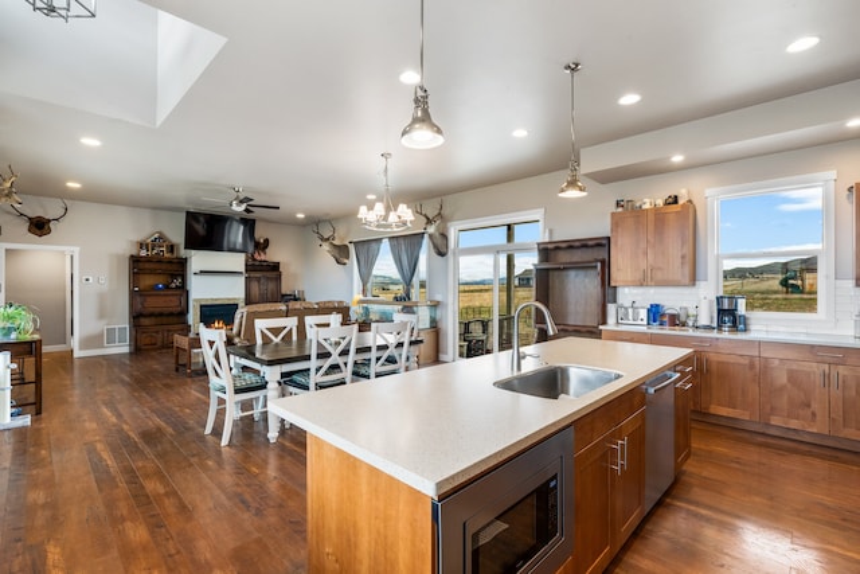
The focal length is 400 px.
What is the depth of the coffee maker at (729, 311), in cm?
402.3
